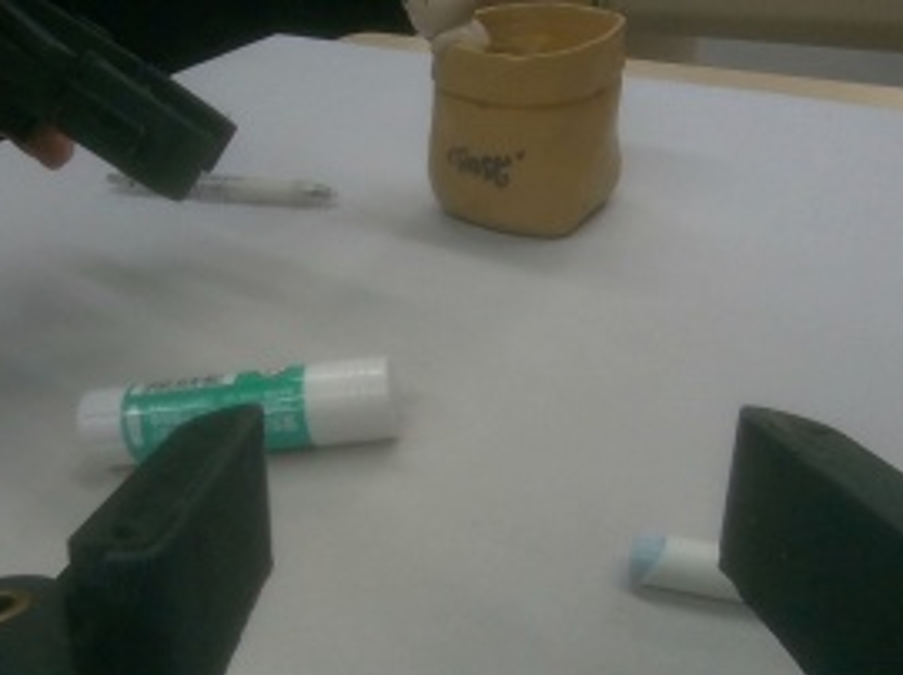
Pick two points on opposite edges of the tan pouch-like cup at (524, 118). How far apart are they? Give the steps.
Real size ~ 7.6 cm
Edges: (434, 116), (617, 122)
Apparent size = sqrt((617 - 434)**2 + (122 - 116)**2) = 183 px
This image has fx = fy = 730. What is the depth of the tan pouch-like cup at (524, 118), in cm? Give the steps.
Distance from the camera = focal length * real size / apparent size = 730 * 7.6 / 183 = 30.3 cm
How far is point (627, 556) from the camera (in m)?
0.188
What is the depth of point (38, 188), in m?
0.424
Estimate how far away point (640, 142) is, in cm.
39.0
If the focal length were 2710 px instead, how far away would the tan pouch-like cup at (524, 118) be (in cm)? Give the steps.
Distance from the camera = focal length * real size / apparent size = 2710 * 7.6 / 183 = 112.5 cm
